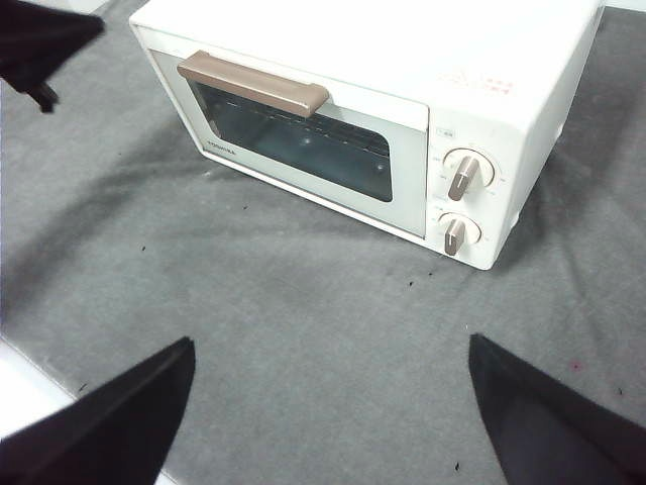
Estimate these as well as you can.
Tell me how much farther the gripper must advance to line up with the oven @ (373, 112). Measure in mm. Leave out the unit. 244
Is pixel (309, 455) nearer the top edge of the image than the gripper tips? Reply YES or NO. NO
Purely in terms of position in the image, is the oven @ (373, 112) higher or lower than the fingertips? higher
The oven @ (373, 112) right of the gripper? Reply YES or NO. YES
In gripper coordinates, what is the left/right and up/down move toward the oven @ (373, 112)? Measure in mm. 31 to the right; 39 up
